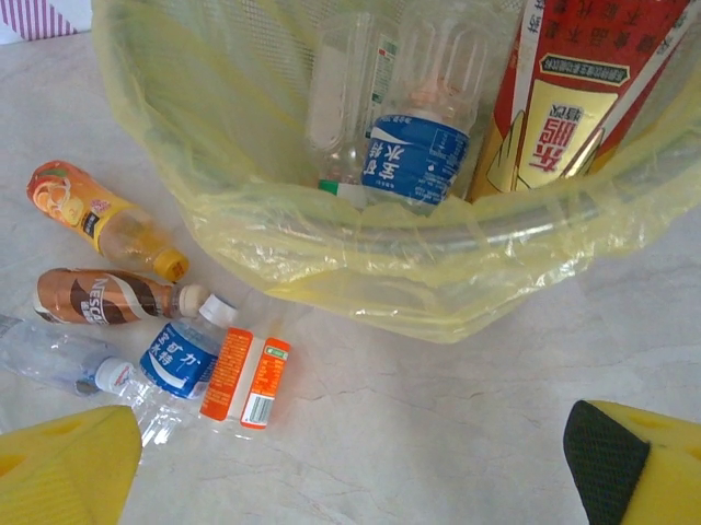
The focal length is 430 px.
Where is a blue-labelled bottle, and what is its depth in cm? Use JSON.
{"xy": [411, 159], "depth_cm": 26.0}
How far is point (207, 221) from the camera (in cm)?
14.3
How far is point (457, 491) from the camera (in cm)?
35.2
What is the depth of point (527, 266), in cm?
13.6
